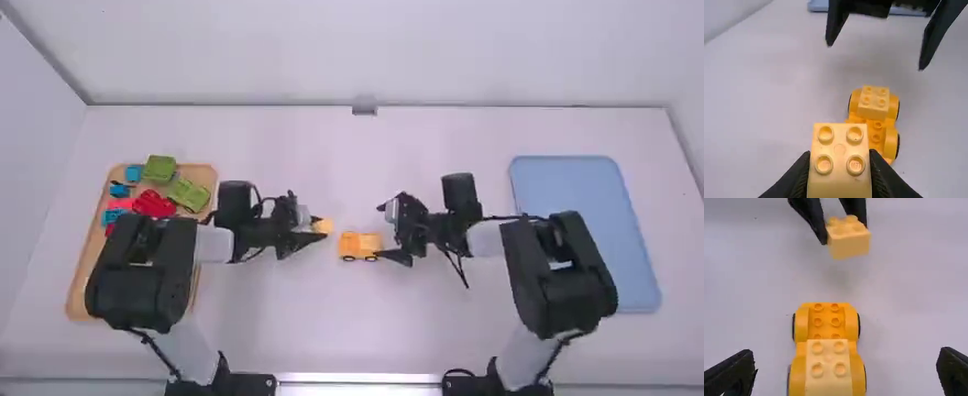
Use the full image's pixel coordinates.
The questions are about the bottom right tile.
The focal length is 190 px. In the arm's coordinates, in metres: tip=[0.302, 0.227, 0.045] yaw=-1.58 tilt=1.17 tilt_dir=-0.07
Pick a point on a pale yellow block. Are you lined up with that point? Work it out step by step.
Pale yellow block: at (828, 384)
Going straight down, the gripper lands at: (838, 385)
Error right in the image ≈ -0.007 m
Error up in the image ≈ 0.001 m
Image right, in the arm's axes = (cos(yaw), sin(yaw)) = (cos(-1.58), sin(-1.58)) = (-0.009, -1.000)
Image up, in the arm's axes = (-sin(yaw), cos(yaw)) = (1.000, -0.009)
Move = error right · image right + error up · image up = -0.007 · (-0.009, -1.000) + 0.001 · (1.000, -0.009) = (0.001, 0.007) m
Goal = tip + move = (0.302, 0.227) + (0.001, 0.007) = (0.303, 0.234) m
Length of the move = √(0.001² + 0.007²) = 0.007 m
Lined up (within 0.02 m)? 0.007 < 0.02, so yes
